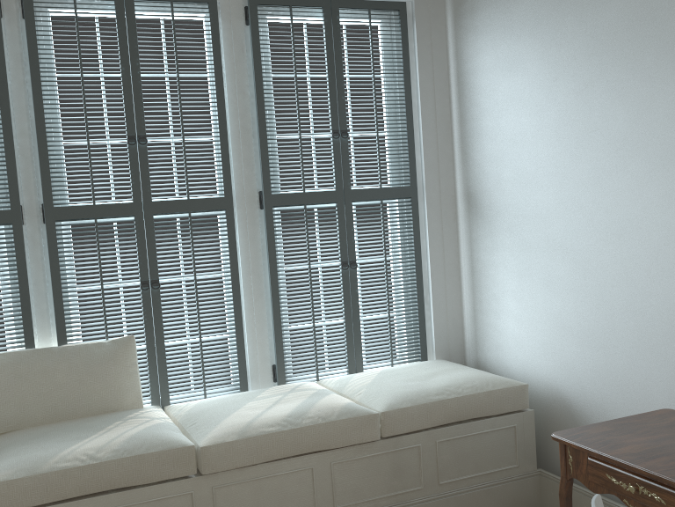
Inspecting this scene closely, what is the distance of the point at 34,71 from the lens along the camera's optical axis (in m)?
3.44

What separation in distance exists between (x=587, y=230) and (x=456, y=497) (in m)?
1.31

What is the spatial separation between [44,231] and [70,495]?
1260 mm

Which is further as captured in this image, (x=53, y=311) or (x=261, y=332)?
(x=261, y=332)

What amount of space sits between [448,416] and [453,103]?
174 centimetres

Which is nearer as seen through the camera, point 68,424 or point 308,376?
point 68,424

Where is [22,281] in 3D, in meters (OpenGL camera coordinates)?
(-1.39, -0.12, -3.44)

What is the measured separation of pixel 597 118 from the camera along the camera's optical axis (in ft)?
10.6

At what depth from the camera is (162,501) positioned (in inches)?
116

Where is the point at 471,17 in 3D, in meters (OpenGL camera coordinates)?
(0.68, 1.20, -4.01)

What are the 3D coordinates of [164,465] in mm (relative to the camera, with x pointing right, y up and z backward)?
(-657, -805, -2949)

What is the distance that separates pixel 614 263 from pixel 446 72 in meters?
1.58

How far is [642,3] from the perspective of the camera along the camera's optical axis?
9.71ft

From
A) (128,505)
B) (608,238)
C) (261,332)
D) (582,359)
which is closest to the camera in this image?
(128,505)

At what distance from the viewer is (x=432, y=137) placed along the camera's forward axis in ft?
13.9

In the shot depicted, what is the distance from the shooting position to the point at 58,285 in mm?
3501

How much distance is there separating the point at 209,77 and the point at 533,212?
168cm

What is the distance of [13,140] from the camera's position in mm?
3418

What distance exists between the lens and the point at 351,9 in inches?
159

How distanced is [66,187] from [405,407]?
183 centimetres

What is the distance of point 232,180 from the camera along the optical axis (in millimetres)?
3871

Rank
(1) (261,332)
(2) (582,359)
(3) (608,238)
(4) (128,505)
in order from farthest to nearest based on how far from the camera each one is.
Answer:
1. (1) (261,332)
2. (2) (582,359)
3. (3) (608,238)
4. (4) (128,505)

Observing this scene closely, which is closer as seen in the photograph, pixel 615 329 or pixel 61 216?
pixel 615 329
